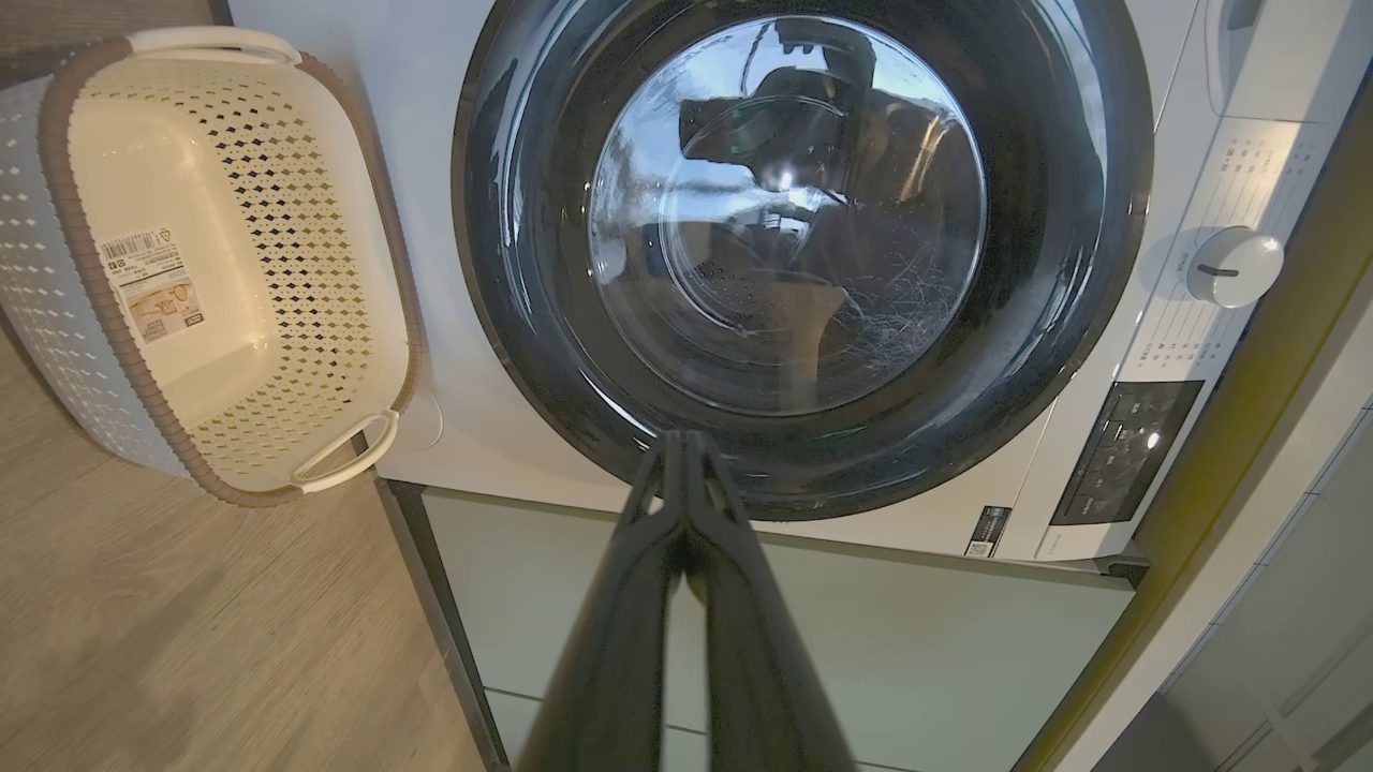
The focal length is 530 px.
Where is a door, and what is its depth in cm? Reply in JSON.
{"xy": [503, 268], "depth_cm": 42.5}
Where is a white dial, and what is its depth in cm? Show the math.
Position in the image: (1234, 265)
Edge pixels: (1220, 307), (1249, 227)
Span in pixels = sqrt((1249 - 1220)^2 + (307 - 227)^2) = 85 px
Actual span ≈ 5.4 cm
Distance from the camera = focal length * actual span / span in pixels = 530 * 5.4 / 85 = 33.7 cm
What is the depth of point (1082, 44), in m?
0.287
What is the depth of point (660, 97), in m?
0.386
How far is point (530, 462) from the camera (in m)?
0.554
